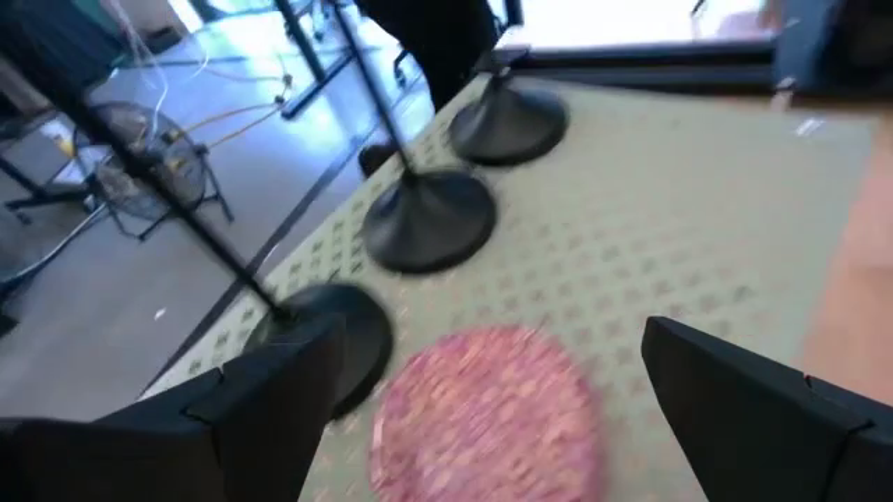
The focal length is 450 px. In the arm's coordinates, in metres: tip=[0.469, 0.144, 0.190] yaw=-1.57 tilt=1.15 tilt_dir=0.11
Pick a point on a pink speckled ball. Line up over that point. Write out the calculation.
Pink speckled ball: pixel (487, 405)
Spot straight below the gripper: (504, 369)
Offset right in the image ≈ -0.005 m
Offset up in the image ≈ -0.009 m
Image right, in the arm's axes = (cos(yaw), sin(yaw)) = (cos(-1.57), sin(-1.57)) = (0.001, -1.000)
Image up, in the arm's axes = (-sin(yaw), cos(yaw)) = (1.000, 0.001)
Move = offset right · image right + offset up · image up = -0.005 · (0.001, -1.000) + (-0.009) · (1.000, 0.001) = (-0.009, 0.005) m
Goal = tip + move = (0.469, 0.144) + (-0.009, 0.005) = (0.460, 0.149) m
Length of the move = √((-0.009)² + 0.005²) = 0.010 m
Already lined up (within 0.02 m)? 0.010 < 0.02, so yes
